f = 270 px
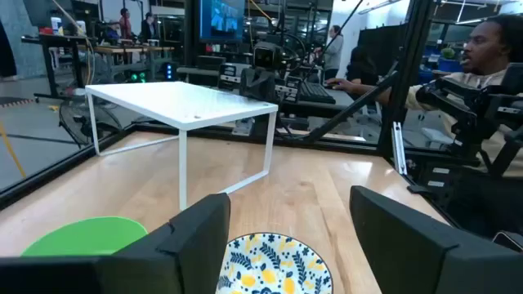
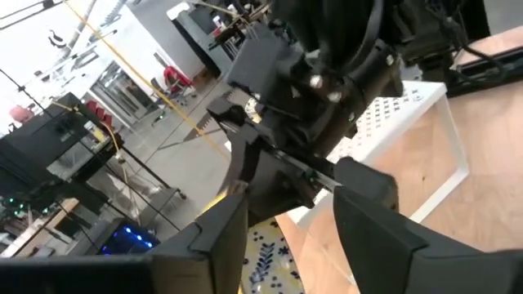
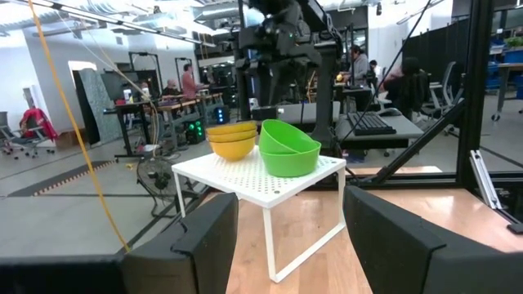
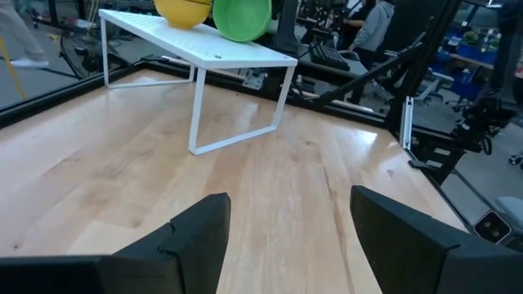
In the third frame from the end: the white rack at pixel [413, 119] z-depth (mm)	295
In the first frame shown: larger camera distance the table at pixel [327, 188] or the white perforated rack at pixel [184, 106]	table
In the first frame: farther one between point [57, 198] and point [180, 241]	point [57, 198]
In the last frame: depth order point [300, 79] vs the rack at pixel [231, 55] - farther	point [300, 79]
